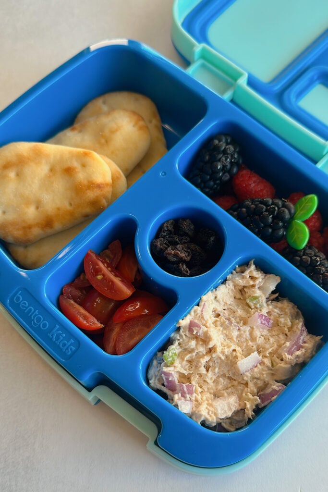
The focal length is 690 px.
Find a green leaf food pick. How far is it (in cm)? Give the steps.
Location: (297, 223)
Edges: (293, 247), (309, 195)
Apparent size = √((309 − 293)² + (247 − 195)²) = 54 px
Real size ≈ 2.6 cm
Distance from the camera = focal length × real size / apparent size = 690 × 2.6 / 54 = 33.2 cm
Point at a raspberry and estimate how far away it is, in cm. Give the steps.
Location: (251, 186)
Edges: (232, 179), (274, 193)
Apparent size = √((274 − 232)² + (193 − 179)²) = 44 px
Real size ≈ 2.3 cm
Distance from the camera = focal length × real size / apparent size = 690 × 2.3 / 44 = 36.1 cm
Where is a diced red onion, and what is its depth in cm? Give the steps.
Location: (297, 341)
Edges: (288, 354), (305, 326)
Apparent size = √((305 − 288)² + (354 − 326)²) = 33 px
Real size ≈ 1.5 cm
Distance from the camera = focal length × real size / apparent size = 690 × 1.5 / 33 = 31.4 cm
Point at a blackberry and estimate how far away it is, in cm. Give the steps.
Location: (264, 217)
Edges: (227, 209), (288, 222)
Apparent size = √((288 − 227)² + (222 − 209)²) = 62 px
Real size ≈ 3.0 cm
Distance from the camera = focal length × real size / apparent size = 690 × 3.0 / 62 = 33.4 cm
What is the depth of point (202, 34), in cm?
39.1
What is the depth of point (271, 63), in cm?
39.2
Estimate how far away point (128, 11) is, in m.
0.416
